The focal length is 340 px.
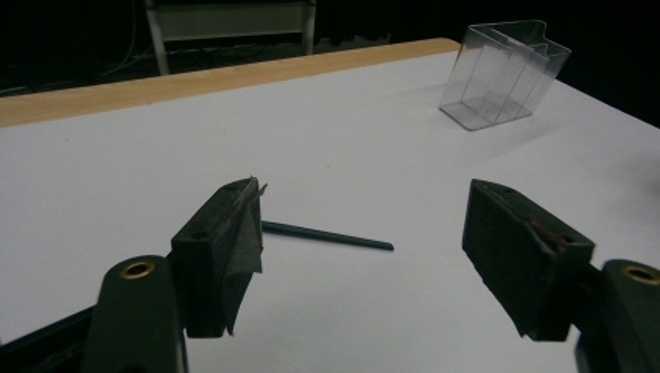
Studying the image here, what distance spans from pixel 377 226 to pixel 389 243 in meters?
0.018

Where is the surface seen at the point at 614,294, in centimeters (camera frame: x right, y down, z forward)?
(5.1, 1.9, 5.9)

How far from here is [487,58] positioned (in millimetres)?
354

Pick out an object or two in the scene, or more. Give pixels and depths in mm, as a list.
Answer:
- pencil (327,233): 258 mm

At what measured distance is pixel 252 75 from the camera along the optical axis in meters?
0.476

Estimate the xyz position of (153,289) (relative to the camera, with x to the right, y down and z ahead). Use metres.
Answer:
(-0.032, 0.019, 0.062)

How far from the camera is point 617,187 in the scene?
1.164ft

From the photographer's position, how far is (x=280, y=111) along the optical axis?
380 mm

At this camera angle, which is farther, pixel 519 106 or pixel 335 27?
pixel 335 27

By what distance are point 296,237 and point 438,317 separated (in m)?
0.114

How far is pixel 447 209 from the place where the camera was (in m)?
0.299

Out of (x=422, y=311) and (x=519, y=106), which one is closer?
(x=422, y=311)

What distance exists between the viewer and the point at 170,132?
0.328 meters

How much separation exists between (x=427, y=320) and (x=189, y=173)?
0.222 metres

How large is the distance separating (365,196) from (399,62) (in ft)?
1.018

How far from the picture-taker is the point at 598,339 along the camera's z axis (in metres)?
0.062

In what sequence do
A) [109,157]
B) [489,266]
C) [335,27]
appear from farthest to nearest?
[335,27]
[109,157]
[489,266]

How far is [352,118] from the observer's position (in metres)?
0.386
